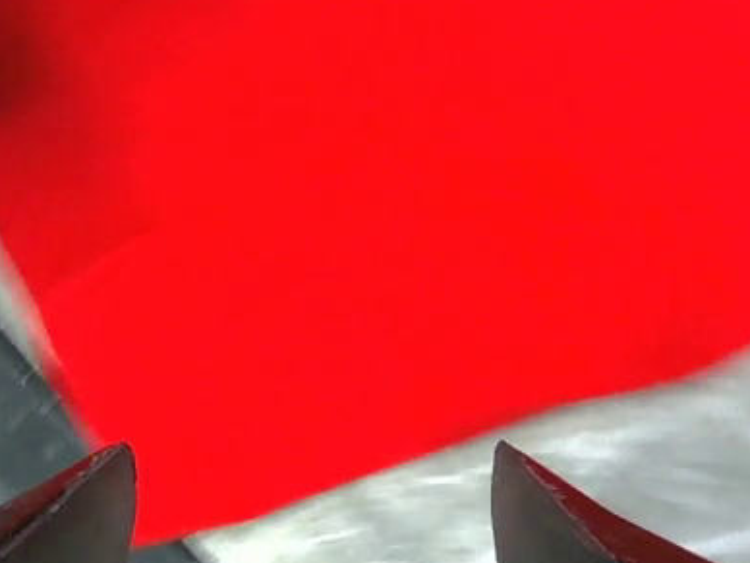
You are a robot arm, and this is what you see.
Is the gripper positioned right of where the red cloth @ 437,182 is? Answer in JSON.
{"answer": false}

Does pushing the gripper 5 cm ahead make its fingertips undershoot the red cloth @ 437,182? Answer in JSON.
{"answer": true}

